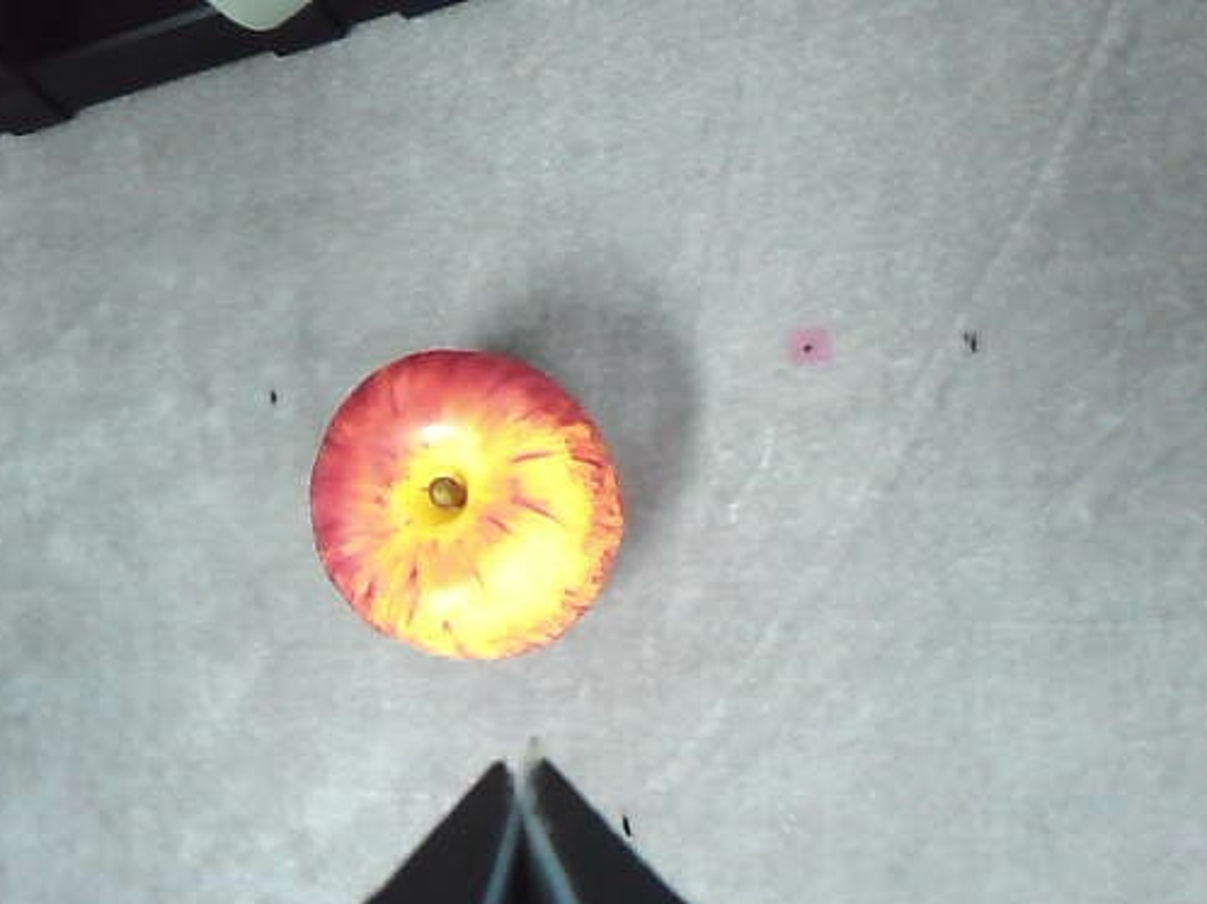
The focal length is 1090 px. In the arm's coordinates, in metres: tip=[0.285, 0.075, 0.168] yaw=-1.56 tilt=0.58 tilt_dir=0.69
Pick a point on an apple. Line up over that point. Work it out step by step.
Apple: pixel (464, 507)
Spot straight below the gripper: (758, 720)
Gap right in the picture ≈ -0.055 m
Gap up in the picture ≈ 0.051 m
Picture right, in the arm's axes = (cos(yaw), sin(yaw)) = (cos(-1.56), sin(-1.56)) = (0.011, -1.000)
Picture up, in the arm's axes = (-sin(yaw), cos(yaw)) = (1.000, 0.011)
Move = gap right * picture right + gap up * picture up = -0.055 * (0.011, -1.000) + 0.051 * (1.000, 0.011) = (0.050, 0.056) m
Target = tip + move = (0.285, 0.075) + (0.050, 0.056) = (0.335, 0.131) m
Distance to move = sqrt(0.050^2 + 0.056^2) = 0.075 m
Lined up before moving (within 0.02 m)? 0.075 >= 0.02, so no
